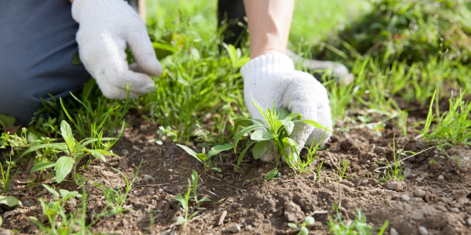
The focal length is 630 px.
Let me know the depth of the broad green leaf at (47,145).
33.9 in.
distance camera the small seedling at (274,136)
Its depth is about 34.2 in.
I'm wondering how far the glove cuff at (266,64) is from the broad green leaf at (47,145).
That's roughly 13.6 in.
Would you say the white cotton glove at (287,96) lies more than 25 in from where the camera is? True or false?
True.
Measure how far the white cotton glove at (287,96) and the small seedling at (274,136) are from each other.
Straight line: 3.5 in.
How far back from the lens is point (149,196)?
About 34.3 in from the camera.
